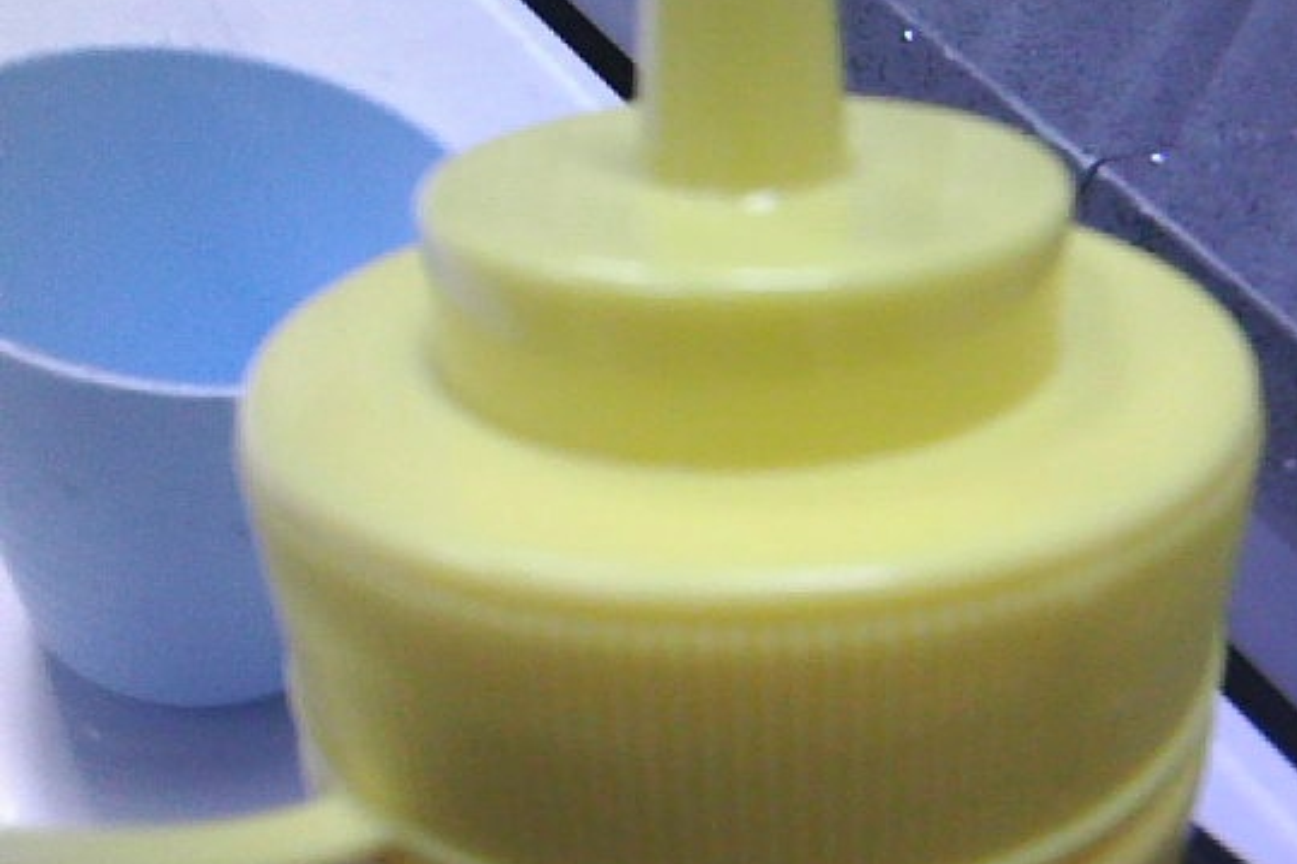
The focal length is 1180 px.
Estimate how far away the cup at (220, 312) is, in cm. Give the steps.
Actual span ≈ 10.1 cm
Endpoints: (220, 56), (220, 701)
Span in pixels = 701 − 56 = 645 px
Distance from the camera = focal length × actual span / span in pixels = 1180 × 10.1 / 645 = 18.5 cm
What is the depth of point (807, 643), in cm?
5.2
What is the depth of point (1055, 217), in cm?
6.5
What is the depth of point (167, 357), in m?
0.20
